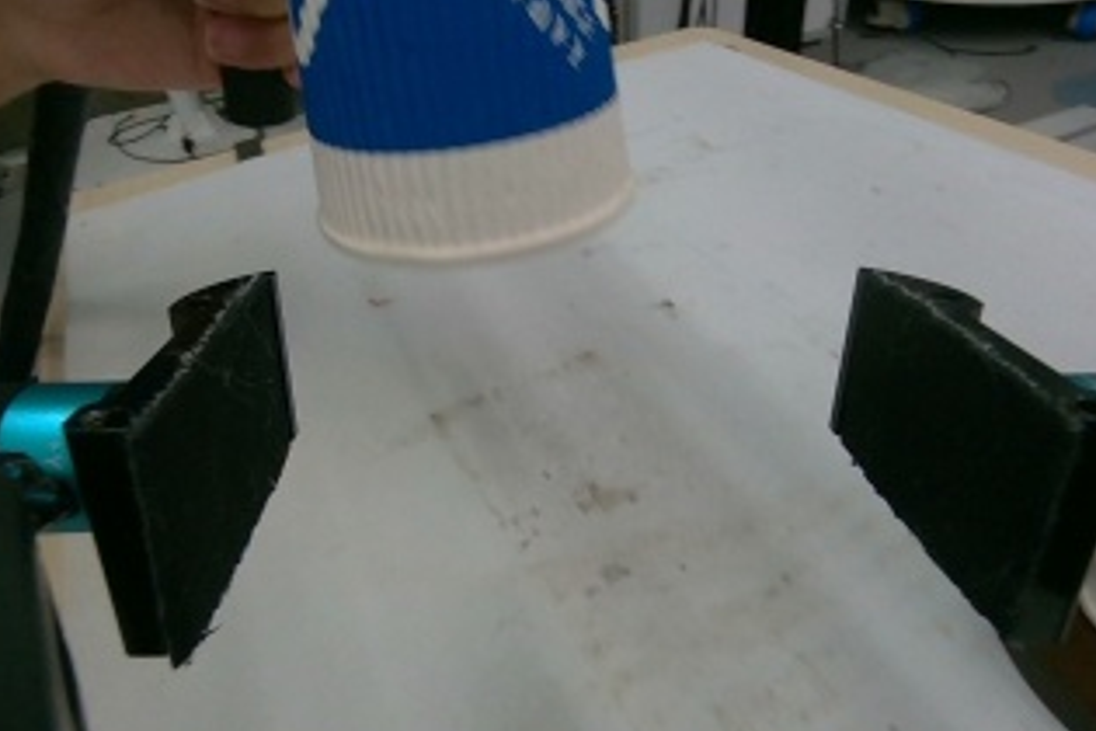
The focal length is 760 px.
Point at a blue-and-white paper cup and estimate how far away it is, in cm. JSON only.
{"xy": [450, 29], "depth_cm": 13.3}
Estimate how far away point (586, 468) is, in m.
0.269
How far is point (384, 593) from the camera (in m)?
0.236
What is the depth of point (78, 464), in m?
0.072
